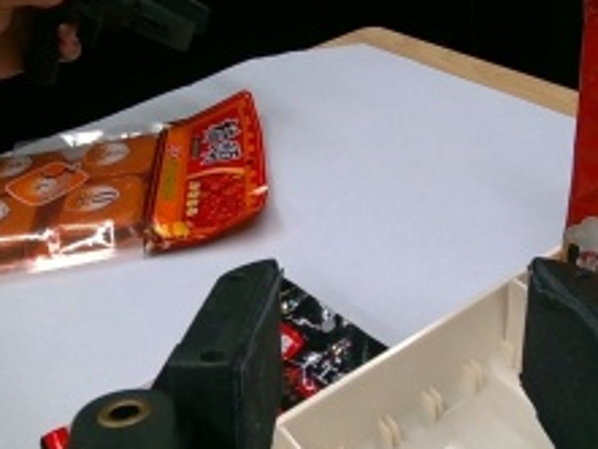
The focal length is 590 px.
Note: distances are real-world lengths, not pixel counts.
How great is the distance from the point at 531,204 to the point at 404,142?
0.420ft

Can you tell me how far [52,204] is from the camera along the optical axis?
451mm

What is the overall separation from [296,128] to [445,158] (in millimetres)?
141

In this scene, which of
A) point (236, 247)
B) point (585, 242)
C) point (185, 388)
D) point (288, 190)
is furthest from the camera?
point (288, 190)

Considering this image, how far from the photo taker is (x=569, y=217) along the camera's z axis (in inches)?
9.87

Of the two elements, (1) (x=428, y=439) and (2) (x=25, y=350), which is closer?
(1) (x=428, y=439)

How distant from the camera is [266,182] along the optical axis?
448mm

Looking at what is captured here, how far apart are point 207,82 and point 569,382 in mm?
599

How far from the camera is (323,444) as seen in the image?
237 millimetres

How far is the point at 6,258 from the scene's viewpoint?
42.3 centimetres

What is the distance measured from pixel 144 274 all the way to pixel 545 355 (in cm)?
33.9

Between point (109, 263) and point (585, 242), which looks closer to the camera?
point (585, 242)

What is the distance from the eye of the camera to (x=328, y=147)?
49.1 cm

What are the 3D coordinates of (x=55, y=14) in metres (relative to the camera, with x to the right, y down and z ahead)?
(-0.183, -0.158, 0.475)

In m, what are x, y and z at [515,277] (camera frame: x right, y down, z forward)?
(0.099, 0.024, 0.261)

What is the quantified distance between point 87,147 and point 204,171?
0.376 feet

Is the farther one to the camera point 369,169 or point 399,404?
point 369,169

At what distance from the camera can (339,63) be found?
62.7 cm

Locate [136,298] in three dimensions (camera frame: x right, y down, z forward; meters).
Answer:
(-0.101, 0.047, 0.379)

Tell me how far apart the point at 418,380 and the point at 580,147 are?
0.395ft

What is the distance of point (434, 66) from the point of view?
619 mm

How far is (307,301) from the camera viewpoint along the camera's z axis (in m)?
0.325

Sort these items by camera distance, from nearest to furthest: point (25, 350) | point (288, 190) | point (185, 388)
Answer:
point (185, 388), point (25, 350), point (288, 190)
